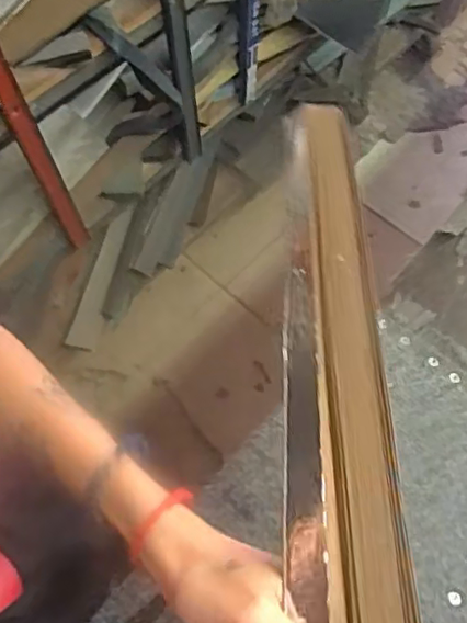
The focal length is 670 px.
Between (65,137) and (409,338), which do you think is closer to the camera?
(409,338)

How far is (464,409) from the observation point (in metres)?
0.47

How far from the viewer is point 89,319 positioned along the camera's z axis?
133.7 centimetres

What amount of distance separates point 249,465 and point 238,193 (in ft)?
3.48

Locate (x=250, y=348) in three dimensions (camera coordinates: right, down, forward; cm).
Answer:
(3.9, 7.3, 150.1)

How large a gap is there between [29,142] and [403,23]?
47.41 inches

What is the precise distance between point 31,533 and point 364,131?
1472 millimetres

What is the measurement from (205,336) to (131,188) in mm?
521

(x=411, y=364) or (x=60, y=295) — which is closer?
(x=411, y=364)

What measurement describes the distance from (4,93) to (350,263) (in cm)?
53.0

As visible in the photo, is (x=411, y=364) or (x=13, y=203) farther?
(x=13, y=203)

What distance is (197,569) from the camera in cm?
32.2

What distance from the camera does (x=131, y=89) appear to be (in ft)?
3.15

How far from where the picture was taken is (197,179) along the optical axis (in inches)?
52.78

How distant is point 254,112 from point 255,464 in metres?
1.12

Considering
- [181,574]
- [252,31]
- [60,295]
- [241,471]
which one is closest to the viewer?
[181,574]

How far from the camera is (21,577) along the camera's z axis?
0.44 meters

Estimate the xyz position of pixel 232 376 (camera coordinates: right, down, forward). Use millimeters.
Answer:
(0, 132, 1474)

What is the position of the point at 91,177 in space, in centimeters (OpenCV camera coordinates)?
(-21.4, -20.5, 99.5)

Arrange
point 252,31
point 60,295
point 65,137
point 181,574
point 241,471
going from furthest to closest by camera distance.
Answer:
1. point 60,295
2. point 252,31
3. point 65,137
4. point 241,471
5. point 181,574

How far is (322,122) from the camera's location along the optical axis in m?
0.36

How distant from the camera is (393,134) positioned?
68.82 inches

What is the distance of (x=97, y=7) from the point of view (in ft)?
2.48
